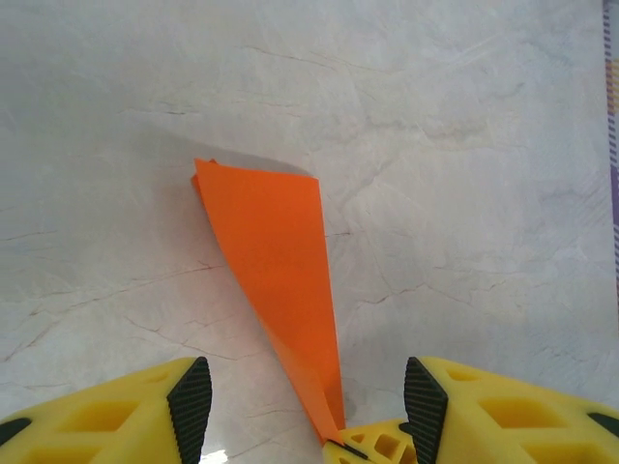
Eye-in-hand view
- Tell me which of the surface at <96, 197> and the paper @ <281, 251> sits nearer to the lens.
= surface at <96, 197>
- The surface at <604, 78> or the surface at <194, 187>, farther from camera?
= surface at <604, 78>
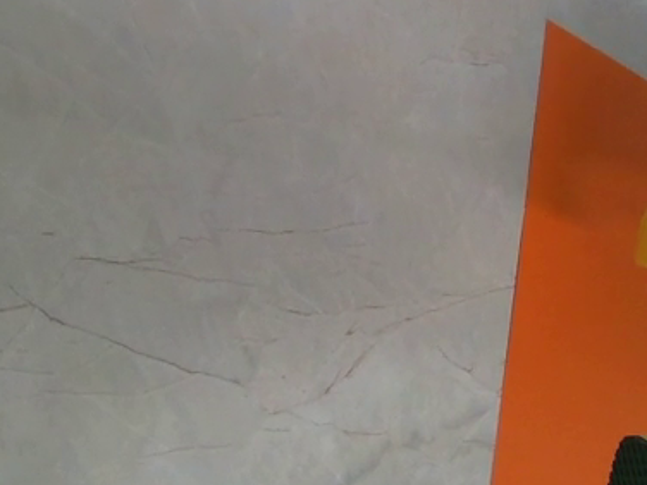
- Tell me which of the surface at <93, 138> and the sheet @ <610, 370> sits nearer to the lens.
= surface at <93, 138>
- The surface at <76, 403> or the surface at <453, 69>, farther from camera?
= surface at <453, 69>
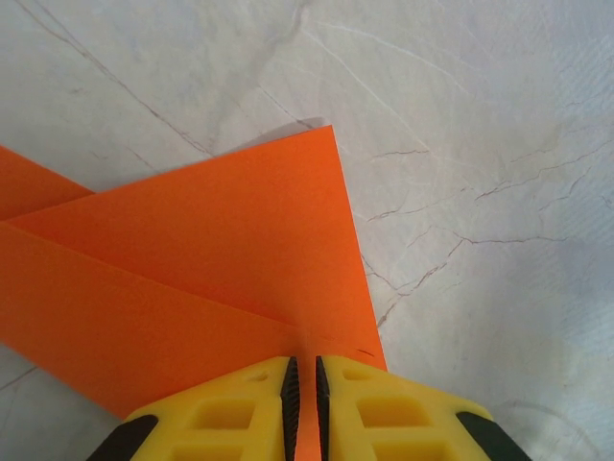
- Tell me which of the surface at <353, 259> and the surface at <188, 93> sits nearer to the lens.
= surface at <188, 93>
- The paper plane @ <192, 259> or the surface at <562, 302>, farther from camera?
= surface at <562, 302>
